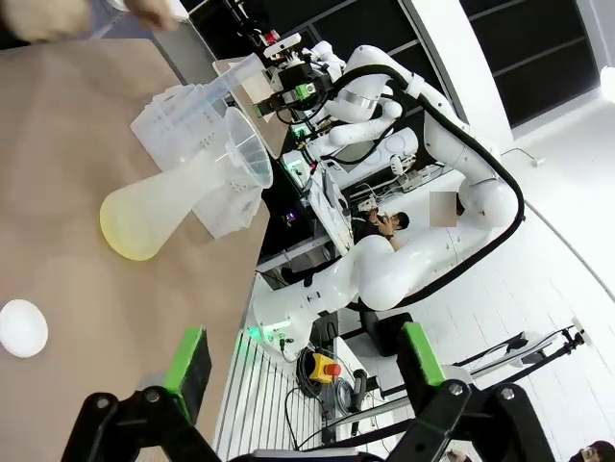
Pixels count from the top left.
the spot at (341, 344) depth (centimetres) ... 128
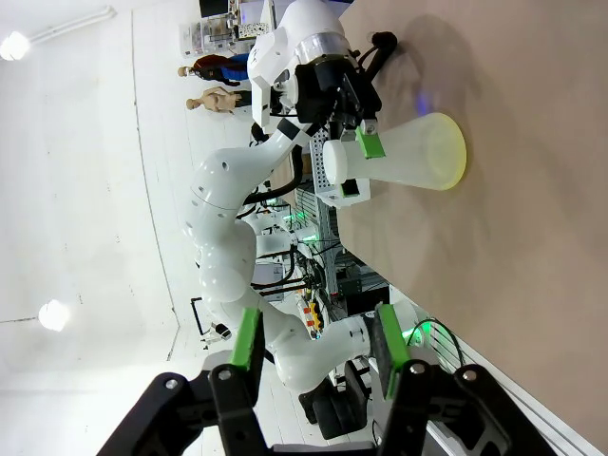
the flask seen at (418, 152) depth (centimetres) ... 41
